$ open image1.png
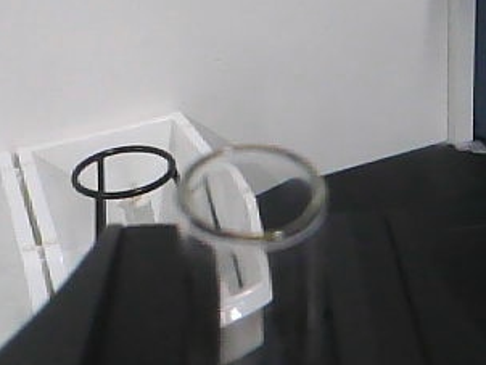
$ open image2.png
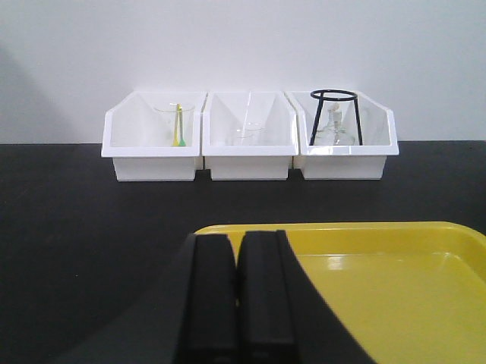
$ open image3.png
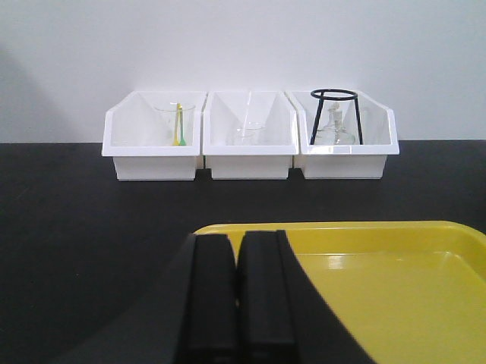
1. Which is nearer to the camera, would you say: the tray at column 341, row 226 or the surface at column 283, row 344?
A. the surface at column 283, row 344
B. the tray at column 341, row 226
A
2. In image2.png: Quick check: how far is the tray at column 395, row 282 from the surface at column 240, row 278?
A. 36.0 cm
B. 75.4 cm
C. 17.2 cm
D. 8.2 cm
A
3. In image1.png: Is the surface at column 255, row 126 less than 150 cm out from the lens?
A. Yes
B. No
A
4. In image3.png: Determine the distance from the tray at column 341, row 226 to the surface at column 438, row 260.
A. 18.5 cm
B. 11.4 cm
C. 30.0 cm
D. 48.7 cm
B
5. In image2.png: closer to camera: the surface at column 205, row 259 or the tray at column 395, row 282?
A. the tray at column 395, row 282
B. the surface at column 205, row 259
B
